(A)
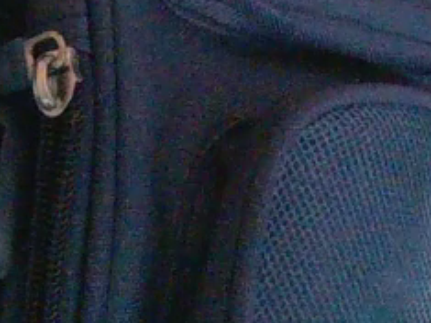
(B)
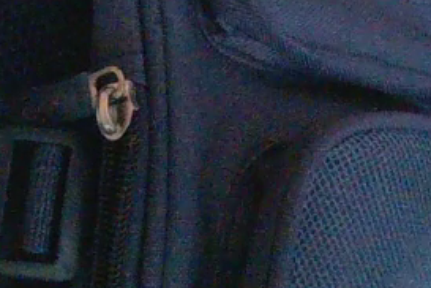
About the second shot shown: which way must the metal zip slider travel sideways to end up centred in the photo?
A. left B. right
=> B.
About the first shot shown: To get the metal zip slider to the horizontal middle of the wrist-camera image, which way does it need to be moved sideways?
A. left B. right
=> B.
